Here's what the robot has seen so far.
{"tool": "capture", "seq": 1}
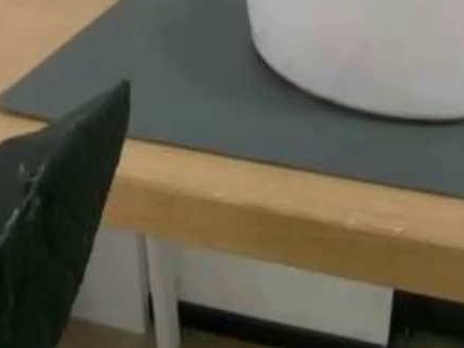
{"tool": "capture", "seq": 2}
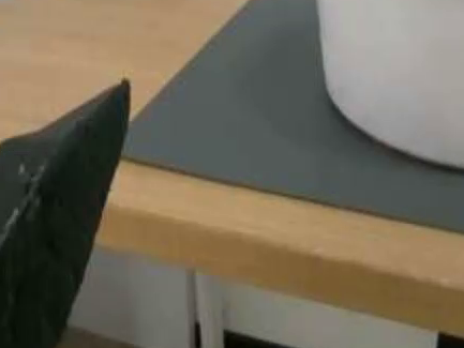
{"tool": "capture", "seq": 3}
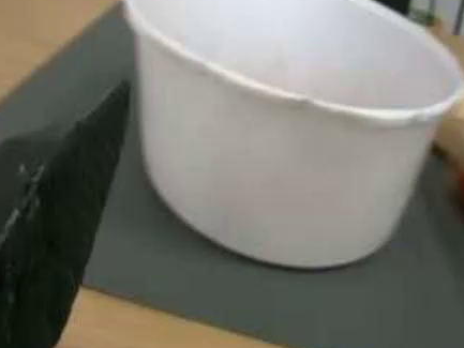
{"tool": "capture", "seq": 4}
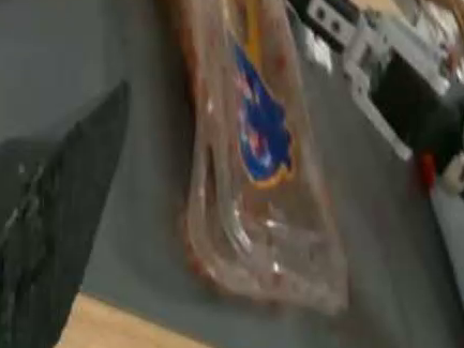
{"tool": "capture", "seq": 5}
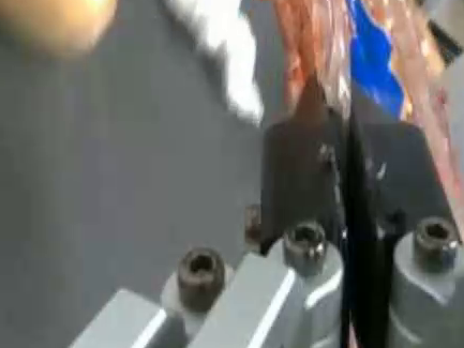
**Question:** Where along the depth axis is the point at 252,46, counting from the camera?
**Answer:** That's 14.9in.

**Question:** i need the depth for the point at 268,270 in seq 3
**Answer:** Roughly 12.6in from the viewpoint.

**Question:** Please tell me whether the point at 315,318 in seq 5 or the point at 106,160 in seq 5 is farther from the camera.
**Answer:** The point at 106,160 in seq 5 is farther.

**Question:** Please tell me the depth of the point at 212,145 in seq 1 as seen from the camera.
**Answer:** Depth: 10.4in.

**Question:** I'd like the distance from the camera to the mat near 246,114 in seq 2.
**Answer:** 14.2in, roughly.

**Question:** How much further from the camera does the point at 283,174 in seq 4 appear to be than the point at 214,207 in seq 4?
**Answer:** Estimated 1.8in.

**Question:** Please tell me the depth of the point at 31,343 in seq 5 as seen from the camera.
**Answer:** Approximately 8.7in.

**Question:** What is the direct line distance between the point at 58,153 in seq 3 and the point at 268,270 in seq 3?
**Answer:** Around 9.1in.

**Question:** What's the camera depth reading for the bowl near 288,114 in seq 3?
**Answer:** It's about 10.5in away.

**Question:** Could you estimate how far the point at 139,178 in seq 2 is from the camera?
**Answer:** That's 12.4in.

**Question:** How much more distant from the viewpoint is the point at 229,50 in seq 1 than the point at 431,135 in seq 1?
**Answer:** 3.1in, approximately.

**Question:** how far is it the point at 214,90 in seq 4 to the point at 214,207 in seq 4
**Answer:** About 1.7in apart.

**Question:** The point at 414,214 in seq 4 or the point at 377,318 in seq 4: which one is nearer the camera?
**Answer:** The point at 377,318 in seq 4 is closest.

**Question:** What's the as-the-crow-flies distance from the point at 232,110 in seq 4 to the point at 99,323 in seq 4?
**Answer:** Just about 3.6in.

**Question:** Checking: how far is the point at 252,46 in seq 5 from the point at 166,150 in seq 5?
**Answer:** It comes to 4.0in.

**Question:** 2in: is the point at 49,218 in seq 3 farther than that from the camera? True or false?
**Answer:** true

